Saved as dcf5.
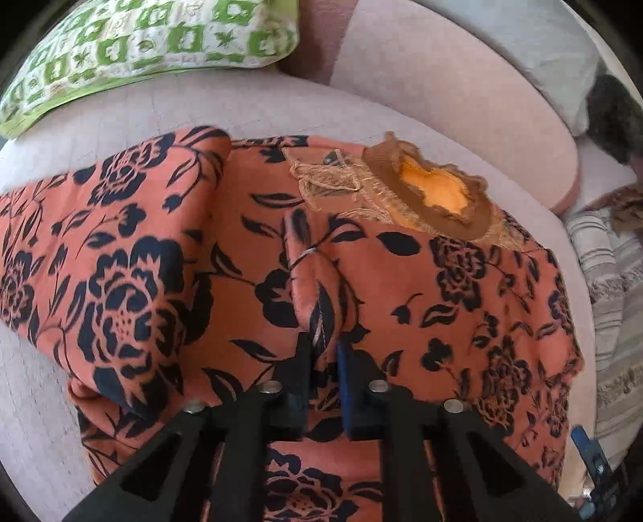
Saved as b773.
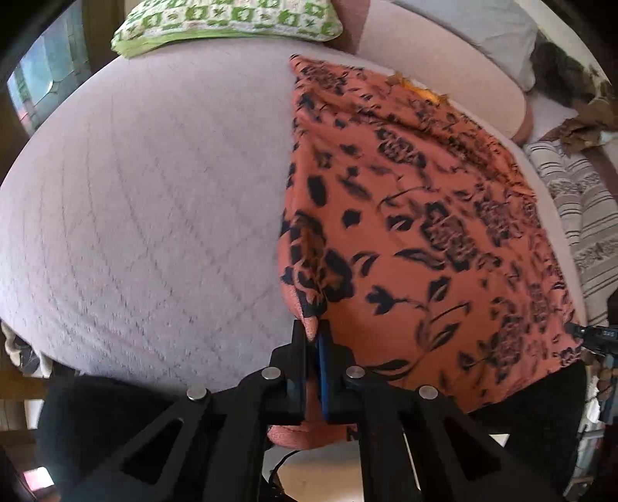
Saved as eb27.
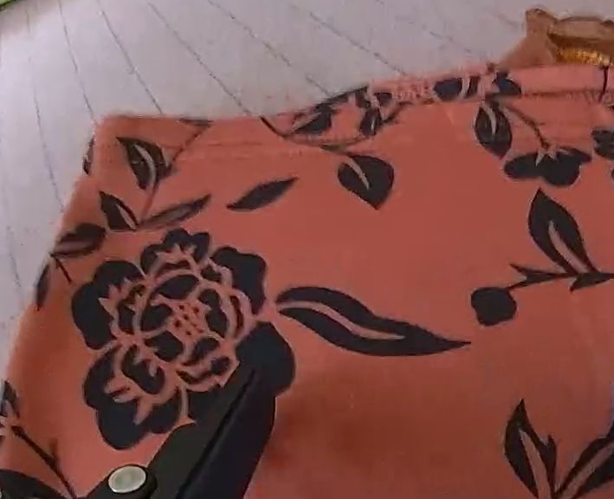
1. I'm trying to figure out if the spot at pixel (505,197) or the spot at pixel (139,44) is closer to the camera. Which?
The spot at pixel (505,197).
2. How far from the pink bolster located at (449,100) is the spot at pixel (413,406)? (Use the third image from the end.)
Roughly 46.9 cm.
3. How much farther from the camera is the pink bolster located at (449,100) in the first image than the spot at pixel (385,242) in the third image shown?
15.3 cm.
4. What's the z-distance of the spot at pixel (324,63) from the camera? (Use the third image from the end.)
Roughly 28.8 cm.
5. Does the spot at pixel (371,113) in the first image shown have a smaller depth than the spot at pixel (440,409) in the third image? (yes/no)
No.
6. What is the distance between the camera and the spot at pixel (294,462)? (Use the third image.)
Roughly 12.4 cm.
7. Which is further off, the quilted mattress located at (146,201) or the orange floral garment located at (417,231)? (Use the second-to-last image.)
The orange floral garment.
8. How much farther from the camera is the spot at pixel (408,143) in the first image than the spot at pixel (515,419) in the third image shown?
10.3 cm.
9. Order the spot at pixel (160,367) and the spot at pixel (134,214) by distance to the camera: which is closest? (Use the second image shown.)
The spot at pixel (160,367).
